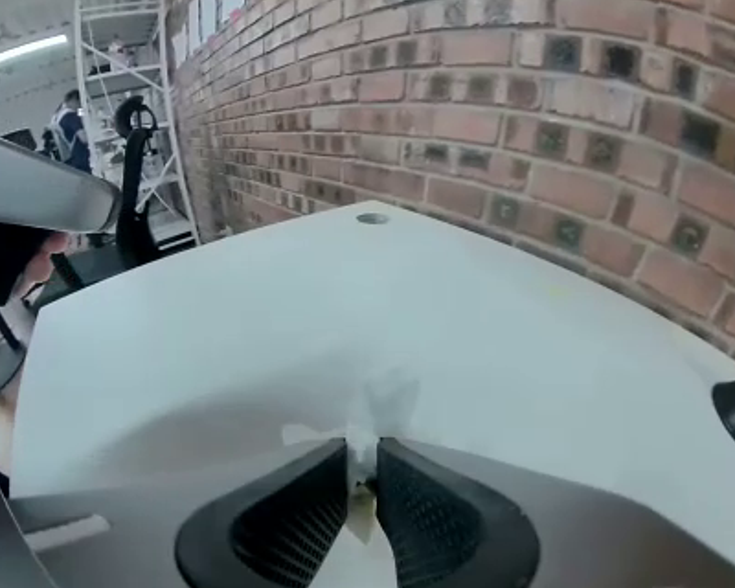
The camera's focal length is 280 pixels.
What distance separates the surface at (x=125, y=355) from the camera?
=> 7.6 inches.
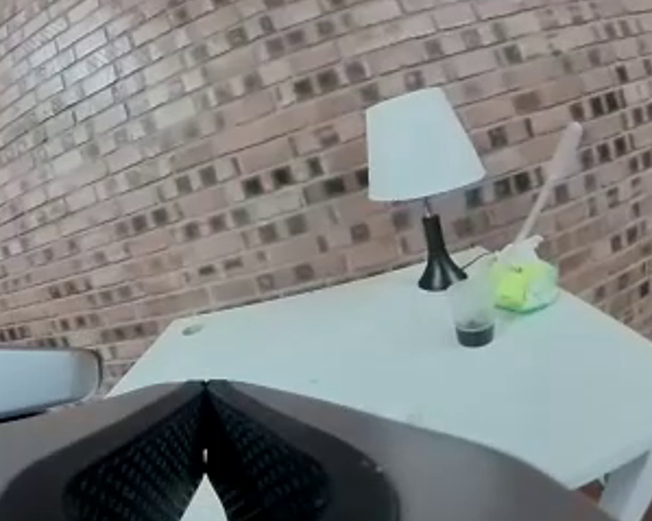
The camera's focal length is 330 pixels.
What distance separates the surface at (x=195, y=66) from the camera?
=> 26.5 inches.
